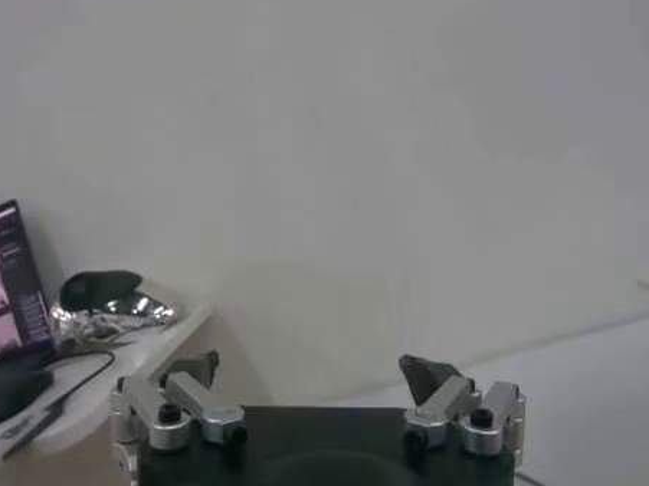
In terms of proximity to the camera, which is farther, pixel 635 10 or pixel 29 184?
pixel 29 184

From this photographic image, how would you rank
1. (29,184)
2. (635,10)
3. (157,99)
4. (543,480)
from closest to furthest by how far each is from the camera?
(543,480), (635,10), (157,99), (29,184)

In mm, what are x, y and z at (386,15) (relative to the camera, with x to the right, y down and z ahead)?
(80, -297, 623)

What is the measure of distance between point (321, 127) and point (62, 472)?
75.4 cm

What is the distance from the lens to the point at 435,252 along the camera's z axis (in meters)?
0.67

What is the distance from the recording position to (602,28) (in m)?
0.60

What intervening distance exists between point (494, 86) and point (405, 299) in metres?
0.31

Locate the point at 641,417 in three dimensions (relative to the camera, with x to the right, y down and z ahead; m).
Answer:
(0.308, 0.170, 0.476)

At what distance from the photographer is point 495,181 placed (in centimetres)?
64.3

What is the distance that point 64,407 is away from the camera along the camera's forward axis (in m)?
0.44

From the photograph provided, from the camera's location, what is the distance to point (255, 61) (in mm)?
653

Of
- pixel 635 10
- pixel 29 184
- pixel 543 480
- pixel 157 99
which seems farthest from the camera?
pixel 29 184

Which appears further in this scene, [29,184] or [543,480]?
[29,184]

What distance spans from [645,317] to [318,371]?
0.45 meters

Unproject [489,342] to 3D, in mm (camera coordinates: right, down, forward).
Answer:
(232, 141, 680)

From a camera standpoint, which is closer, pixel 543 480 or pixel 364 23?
pixel 543 480

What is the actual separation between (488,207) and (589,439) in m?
0.30

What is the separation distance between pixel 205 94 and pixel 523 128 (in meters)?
0.43

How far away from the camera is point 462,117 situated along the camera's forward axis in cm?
63.4

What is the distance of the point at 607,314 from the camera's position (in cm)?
65.3

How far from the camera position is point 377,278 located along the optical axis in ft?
2.25

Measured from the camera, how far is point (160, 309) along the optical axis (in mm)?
665
